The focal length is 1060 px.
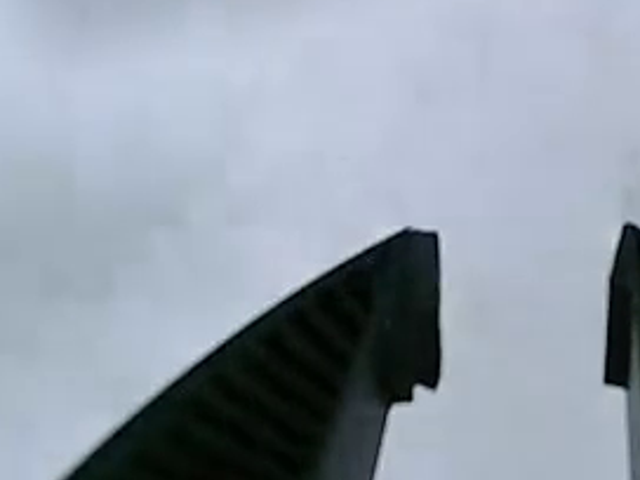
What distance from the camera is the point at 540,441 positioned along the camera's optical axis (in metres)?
0.217

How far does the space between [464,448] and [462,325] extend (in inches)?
0.95

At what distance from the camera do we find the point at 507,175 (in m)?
0.219

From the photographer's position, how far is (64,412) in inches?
9.07

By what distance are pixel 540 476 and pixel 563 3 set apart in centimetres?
9.8

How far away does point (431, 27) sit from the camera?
22.2cm

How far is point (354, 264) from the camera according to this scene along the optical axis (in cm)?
13.0

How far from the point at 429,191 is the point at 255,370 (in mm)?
115

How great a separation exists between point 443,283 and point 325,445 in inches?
4.75

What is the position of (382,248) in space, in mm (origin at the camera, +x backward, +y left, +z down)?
(-132, -8, 1)

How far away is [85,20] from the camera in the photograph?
232 millimetres

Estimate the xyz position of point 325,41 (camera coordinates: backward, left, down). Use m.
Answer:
(-0.225, -0.001, -0.042)

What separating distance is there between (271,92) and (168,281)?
1.73 inches

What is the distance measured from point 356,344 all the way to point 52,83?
0.137 m

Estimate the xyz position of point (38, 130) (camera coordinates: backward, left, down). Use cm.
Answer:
(-23.3, 5.8, -2.3)

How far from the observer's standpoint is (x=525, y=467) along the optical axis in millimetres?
218

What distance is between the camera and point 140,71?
230 mm

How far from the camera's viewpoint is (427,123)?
22.2 centimetres
